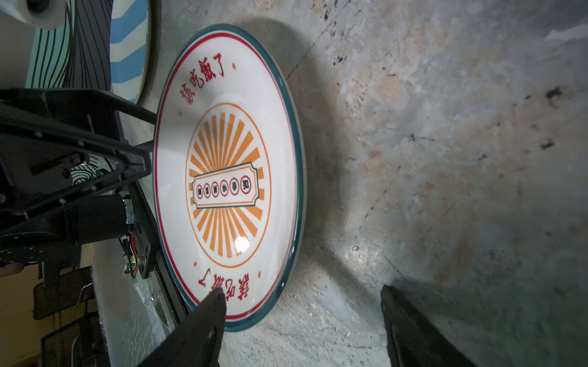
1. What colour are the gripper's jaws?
The gripper's jaws are black.
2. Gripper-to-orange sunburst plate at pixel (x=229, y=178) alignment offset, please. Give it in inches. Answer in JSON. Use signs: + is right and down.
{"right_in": -2.1, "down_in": -0.7}
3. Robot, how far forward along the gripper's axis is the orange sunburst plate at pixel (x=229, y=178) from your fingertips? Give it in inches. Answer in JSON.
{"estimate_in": 3.2}
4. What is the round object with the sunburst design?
It is a plate with Chinese characters on it.
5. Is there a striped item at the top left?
Yes, a blue-and-white striped item is partly visible at the top left.
